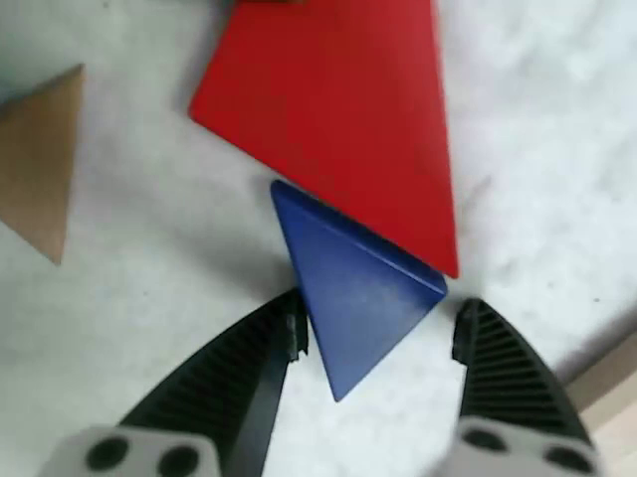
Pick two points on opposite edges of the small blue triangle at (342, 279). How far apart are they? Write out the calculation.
Real size ≈ 3.2 cm
Edges: (301, 292), (413, 257)
Size in pixels = √((413 - 301)² + (292 - 257)²) = 117 px
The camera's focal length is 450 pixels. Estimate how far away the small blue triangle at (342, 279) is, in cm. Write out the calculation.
Distance = focal length × real size / size in pixels = 450 × 3.2 / 117 = 12.3 cm
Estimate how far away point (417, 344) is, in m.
0.138
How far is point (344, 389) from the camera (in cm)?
13.9
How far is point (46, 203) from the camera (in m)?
0.120
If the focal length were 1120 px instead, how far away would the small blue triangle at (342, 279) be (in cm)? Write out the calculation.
Distance = focal length × real size / size in pixels = 1120 × 3.2 / 117 = 30.6 cm
